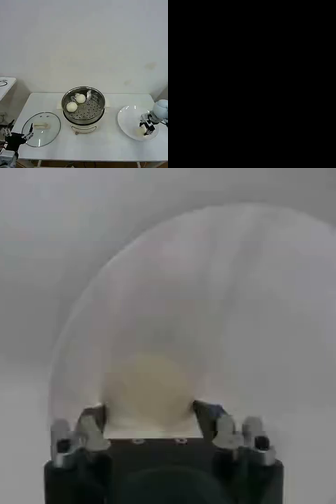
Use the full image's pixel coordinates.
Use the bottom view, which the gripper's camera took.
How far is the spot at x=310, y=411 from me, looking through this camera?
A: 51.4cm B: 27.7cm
B
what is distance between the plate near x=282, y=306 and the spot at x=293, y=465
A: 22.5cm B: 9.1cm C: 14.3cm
C
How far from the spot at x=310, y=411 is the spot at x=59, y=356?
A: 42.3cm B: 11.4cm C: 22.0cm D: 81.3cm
C
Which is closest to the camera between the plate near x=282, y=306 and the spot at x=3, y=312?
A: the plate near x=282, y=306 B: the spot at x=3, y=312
B
